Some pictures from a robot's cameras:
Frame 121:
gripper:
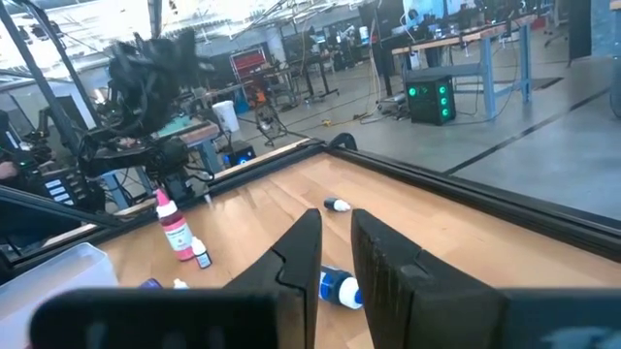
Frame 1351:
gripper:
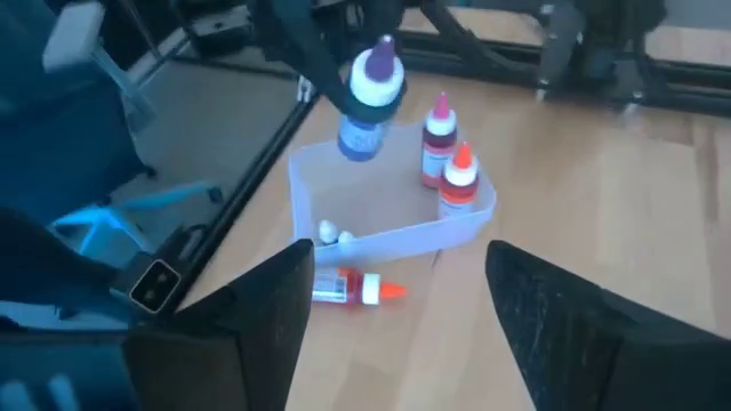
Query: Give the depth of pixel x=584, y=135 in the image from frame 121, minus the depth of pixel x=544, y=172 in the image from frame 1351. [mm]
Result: 1829 mm
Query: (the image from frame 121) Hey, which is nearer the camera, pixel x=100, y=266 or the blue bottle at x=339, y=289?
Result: the blue bottle at x=339, y=289
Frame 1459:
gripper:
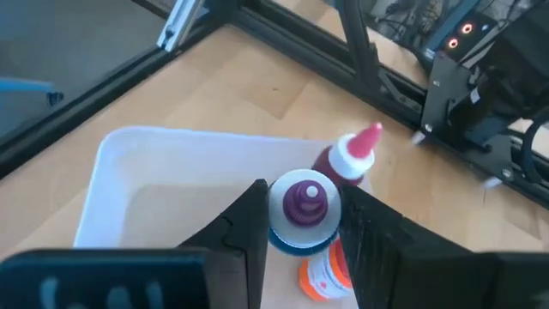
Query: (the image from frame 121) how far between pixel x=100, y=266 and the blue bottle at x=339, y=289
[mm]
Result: 333 mm
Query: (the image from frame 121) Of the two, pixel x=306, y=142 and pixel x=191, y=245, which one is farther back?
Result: pixel x=306, y=142
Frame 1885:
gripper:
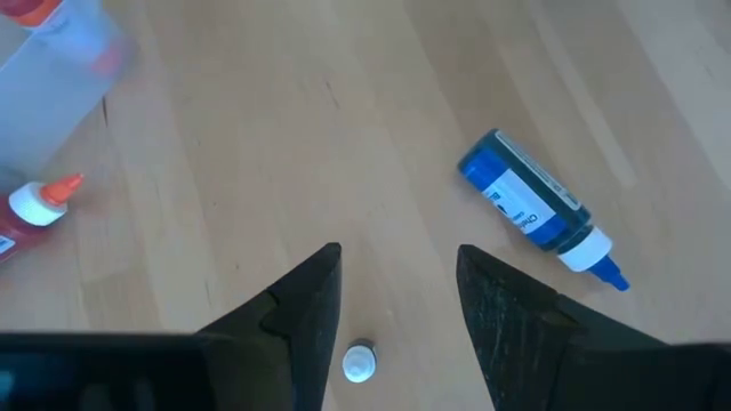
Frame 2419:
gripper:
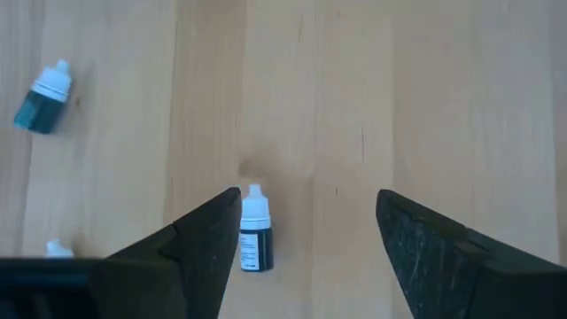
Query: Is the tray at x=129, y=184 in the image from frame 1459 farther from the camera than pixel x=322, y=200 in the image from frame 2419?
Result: yes
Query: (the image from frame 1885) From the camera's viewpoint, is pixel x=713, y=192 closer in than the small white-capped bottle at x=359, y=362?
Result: no
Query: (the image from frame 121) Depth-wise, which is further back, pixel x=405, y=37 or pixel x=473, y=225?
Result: pixel x=405, y=37
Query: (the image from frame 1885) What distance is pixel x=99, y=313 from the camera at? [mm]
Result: 250 mm
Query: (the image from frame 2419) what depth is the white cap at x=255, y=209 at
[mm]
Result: 163 mm
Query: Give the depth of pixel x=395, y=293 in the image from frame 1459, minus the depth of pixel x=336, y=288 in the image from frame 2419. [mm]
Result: -108 mm
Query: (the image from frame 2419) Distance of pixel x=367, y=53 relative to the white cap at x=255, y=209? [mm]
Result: 118 mm
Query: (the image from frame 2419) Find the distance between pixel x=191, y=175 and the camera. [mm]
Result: 182 mm
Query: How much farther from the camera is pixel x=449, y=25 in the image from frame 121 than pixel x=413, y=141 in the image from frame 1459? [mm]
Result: 2767 mm
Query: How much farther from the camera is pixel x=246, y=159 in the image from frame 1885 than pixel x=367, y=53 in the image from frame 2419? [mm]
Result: 83 mm
